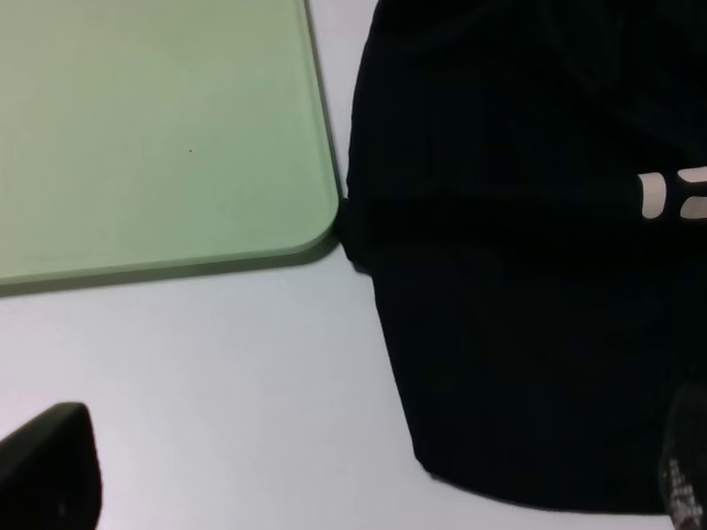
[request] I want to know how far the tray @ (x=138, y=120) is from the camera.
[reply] 45.5 centimetres.
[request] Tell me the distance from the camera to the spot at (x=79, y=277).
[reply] 39.9 centimetres.
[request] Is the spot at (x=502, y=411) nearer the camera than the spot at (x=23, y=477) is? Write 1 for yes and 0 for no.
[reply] 0
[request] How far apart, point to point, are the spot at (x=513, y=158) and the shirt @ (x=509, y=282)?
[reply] 9.6 centimetres.
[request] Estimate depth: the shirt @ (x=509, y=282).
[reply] 40.6 centimetres.
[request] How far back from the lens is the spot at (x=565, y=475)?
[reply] 35.5 centimetres.
